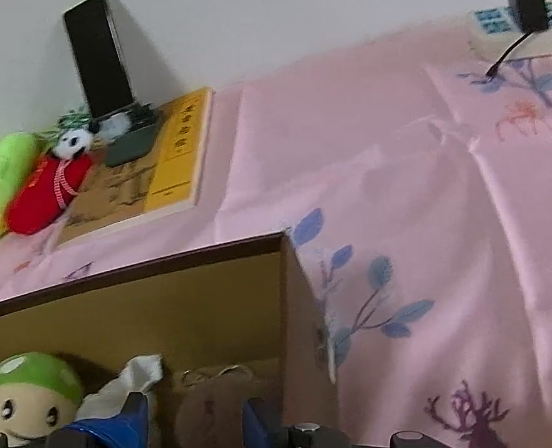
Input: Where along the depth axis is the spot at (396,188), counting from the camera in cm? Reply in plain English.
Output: Looks like 39.2 cm.
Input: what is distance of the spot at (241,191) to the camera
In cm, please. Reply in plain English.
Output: I'd say 45.5 cm.
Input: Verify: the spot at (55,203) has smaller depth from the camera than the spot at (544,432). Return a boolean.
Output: false
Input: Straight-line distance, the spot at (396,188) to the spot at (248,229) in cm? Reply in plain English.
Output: Roughly 13.4 cm.
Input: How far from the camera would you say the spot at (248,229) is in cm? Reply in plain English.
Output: Estimated at 41.0 cm.
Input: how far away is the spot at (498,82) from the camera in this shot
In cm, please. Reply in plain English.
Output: Maybe 45.2 cm.
